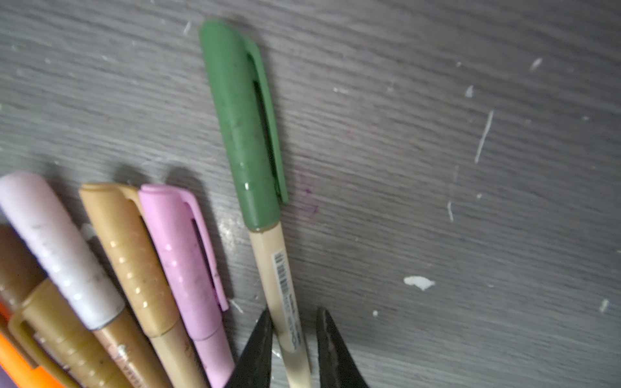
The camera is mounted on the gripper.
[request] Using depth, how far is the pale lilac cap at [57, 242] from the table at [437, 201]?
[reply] About 14.0 cm.
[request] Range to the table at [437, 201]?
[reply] About 8.3 cm.
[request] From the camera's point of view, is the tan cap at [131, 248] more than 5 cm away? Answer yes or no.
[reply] Yes.
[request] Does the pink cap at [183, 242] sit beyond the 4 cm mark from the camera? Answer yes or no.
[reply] Yes.
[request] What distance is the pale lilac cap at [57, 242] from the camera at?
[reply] About 7.7 cm.
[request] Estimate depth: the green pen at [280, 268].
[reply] About 7.8 cm.
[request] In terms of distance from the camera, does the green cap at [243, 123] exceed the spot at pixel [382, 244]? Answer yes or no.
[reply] No.
